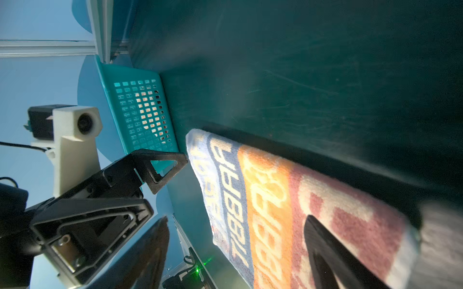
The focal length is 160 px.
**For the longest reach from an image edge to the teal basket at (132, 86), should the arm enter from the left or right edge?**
right

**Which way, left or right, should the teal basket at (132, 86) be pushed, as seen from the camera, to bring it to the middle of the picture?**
right

